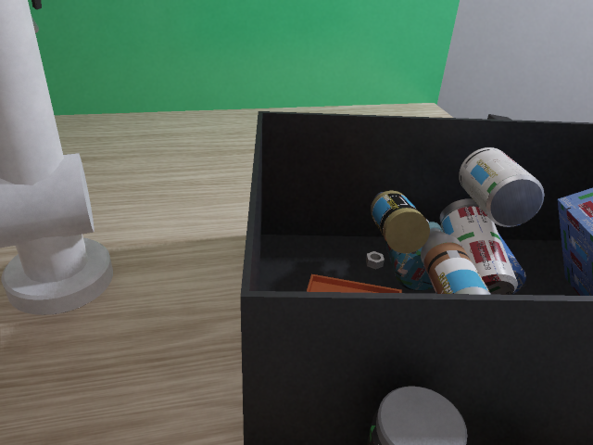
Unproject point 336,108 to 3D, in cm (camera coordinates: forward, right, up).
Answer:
(135.5, 11.5, 32.4)

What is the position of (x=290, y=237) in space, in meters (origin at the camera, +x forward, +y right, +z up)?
(0.810, -0.010, -0.026)

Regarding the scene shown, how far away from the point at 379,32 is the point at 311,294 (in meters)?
1.098

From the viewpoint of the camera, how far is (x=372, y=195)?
0.778 metres

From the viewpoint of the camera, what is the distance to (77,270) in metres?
0.657

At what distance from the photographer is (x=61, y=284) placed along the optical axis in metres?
0.639

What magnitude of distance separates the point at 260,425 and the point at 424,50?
46.68 inches

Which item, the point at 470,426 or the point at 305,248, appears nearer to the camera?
the point at 470,426

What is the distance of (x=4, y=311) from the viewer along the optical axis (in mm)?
640

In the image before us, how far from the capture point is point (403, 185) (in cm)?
77.0

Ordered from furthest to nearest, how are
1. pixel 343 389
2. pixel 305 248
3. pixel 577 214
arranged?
pixel 305 248 > pixel 577 214 > pixel 343 389

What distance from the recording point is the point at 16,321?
626mm

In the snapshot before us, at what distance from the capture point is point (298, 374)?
0.419 meters

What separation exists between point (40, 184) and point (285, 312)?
1.232 ft

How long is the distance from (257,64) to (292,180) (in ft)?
2.036

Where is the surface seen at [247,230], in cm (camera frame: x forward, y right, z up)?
(44.1, -4.5, -0.7)

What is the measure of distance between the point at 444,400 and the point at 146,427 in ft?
1.025

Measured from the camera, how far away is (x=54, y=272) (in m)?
0.633

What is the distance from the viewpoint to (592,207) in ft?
2.084

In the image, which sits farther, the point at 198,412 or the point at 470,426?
the point at 198,412

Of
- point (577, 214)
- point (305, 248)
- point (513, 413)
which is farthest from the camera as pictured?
point (305, 248)

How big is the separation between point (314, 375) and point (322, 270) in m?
0.328

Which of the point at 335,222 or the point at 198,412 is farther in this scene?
the point at 335,222
